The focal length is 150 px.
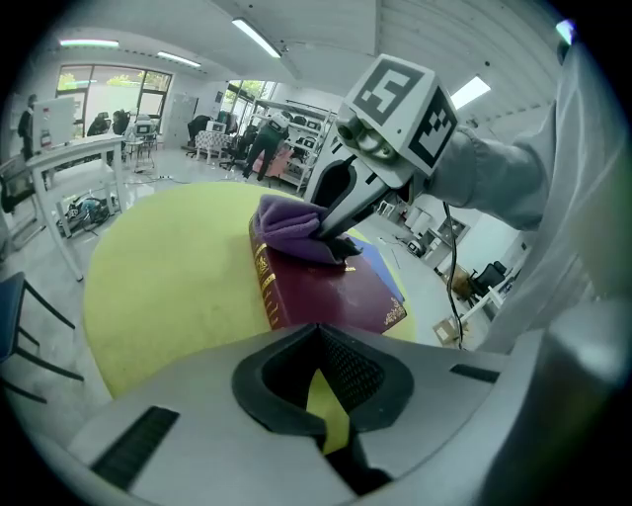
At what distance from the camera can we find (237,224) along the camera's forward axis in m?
0.258

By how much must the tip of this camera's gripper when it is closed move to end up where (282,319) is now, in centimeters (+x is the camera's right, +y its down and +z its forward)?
(-3.6, 1.0, 1.6)

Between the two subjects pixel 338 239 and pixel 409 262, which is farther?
pixel 409 262

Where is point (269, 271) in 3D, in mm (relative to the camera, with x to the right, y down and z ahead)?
(-46, 23, 149)

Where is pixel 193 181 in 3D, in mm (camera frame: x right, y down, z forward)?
(-2117, -1199, 2060)

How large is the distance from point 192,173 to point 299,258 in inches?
140.94

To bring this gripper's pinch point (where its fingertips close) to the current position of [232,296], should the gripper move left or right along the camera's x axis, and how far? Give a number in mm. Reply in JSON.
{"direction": "left", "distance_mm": 98}

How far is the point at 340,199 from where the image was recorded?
0.502 ft

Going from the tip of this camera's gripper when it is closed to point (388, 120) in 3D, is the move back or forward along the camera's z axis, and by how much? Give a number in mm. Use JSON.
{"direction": "back", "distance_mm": 28}

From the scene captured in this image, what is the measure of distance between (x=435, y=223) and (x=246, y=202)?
5.110 metres

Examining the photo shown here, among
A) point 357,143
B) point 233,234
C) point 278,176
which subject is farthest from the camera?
point 278,176

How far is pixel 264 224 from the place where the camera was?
15.5 centimetres

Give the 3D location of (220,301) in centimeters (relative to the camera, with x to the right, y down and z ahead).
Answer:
(-9.9, 5.6, 13.9)

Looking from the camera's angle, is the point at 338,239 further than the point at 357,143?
Yes

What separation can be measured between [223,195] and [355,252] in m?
0.343

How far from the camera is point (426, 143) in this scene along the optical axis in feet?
0.273

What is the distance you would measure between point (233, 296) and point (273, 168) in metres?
3.491

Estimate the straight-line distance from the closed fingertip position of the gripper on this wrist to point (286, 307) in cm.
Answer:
3.4

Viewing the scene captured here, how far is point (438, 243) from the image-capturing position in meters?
2.997

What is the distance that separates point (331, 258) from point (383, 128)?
14.3 centimetres

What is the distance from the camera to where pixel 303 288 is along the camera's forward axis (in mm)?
147

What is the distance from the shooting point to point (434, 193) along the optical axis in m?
0.132

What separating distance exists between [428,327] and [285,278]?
2.201m

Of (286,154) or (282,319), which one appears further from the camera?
(286,154)

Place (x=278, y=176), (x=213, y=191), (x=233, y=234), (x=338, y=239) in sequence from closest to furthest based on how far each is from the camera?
(x=338, y=239) < (x=233, y=234) < (x=213, y=191) < (x=278, y=176)

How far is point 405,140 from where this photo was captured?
7.8 centimetres

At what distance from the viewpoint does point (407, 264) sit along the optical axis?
2.710 meters
